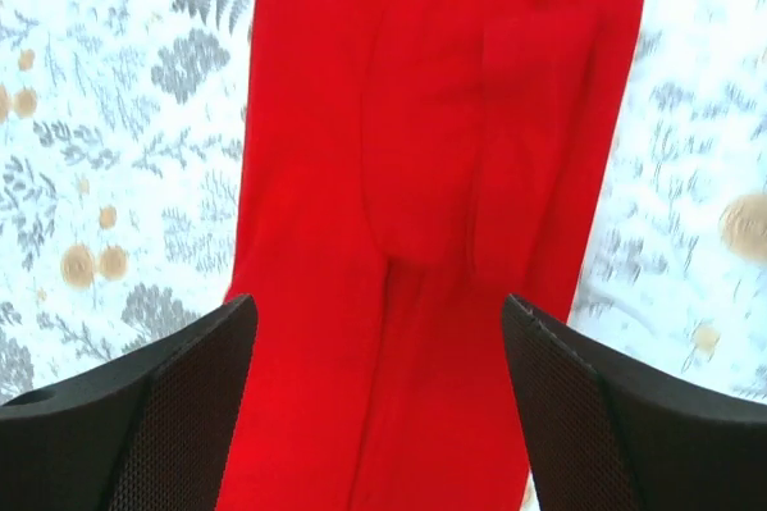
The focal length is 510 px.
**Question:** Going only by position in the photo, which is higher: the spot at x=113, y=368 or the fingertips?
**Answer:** The fingertips

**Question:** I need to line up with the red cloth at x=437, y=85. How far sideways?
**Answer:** Right by 3.6 centimeters

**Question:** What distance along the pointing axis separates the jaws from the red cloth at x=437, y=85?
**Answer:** Around 20.1 centimeters

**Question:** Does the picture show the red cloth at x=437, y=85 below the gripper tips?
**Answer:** No

